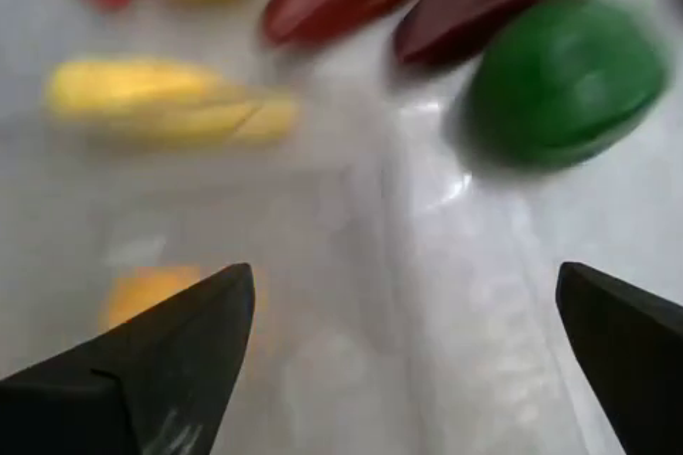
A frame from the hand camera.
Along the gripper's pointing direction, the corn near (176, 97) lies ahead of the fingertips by 6 inches.
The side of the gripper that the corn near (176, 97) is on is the left.
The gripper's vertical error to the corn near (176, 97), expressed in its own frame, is 1 inch up.
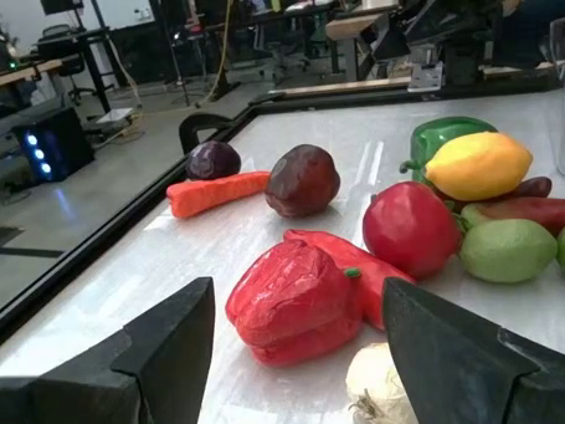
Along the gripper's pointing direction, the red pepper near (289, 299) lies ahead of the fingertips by 4 inches.
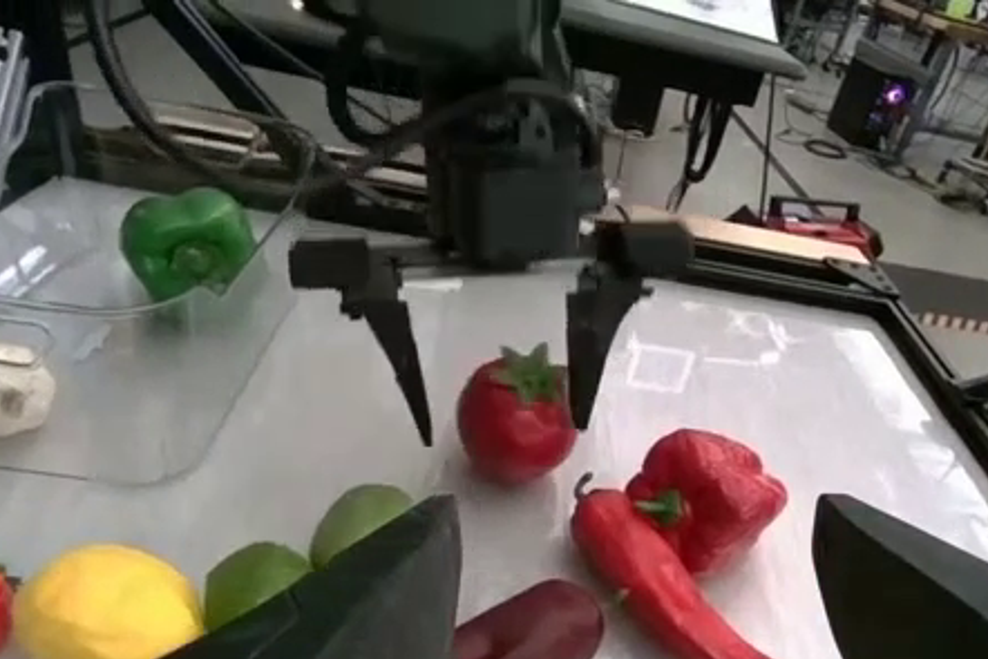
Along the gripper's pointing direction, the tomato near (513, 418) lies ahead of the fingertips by 10 inches.
